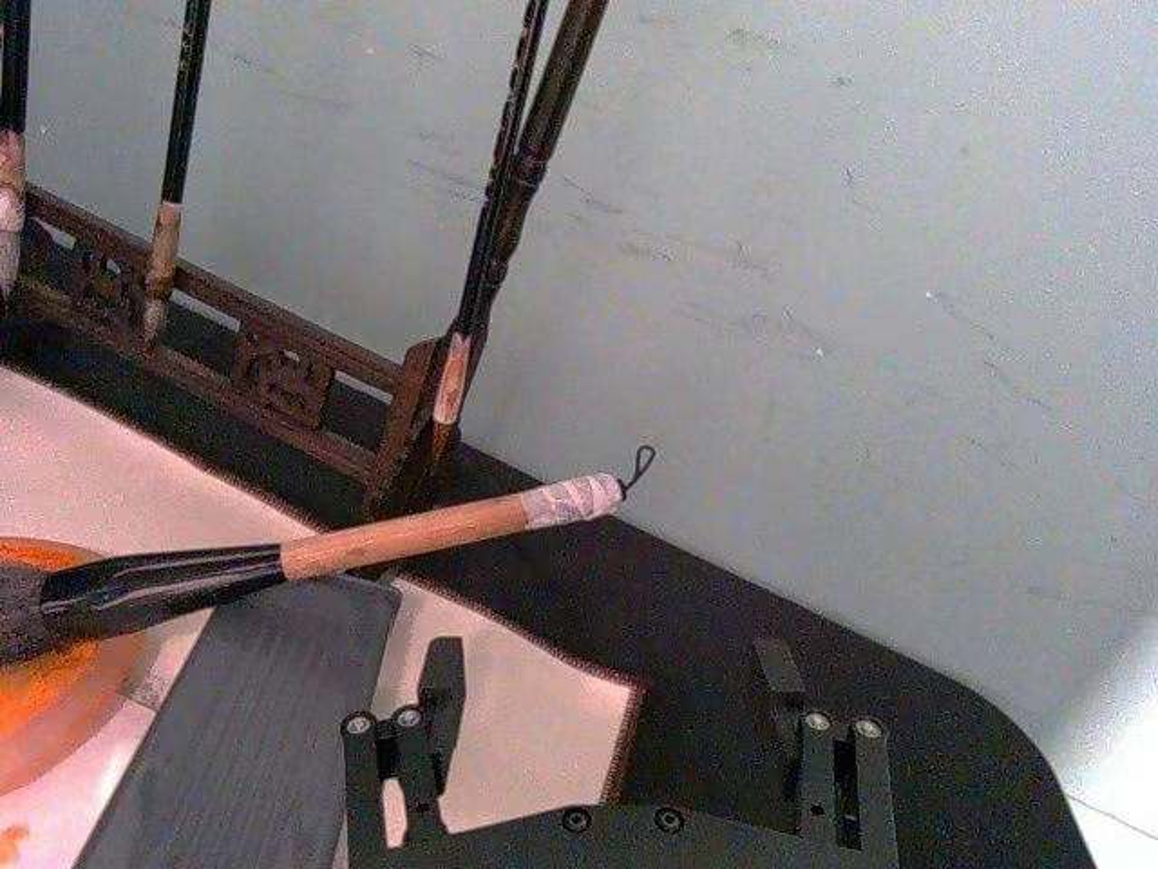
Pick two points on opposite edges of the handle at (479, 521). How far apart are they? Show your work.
Real span: about 11.6 cm
Endpoints: (283, 565), (622, 490)
Apparent span = sqrt((622 - 283)^2 + (565 - 490)^2) = 347 px
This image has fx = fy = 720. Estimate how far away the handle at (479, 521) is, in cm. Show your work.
Depth = focal length * real span / apparent span = 720 * 11.6 / 347 = 24.1 cm
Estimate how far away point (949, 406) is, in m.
0.403
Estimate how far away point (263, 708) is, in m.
0.215
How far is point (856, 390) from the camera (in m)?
0.413
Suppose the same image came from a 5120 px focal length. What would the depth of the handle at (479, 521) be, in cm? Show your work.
Depth = focal length * real span / apparent span = 5120 * 11.6 / 347 = 171.2 cm
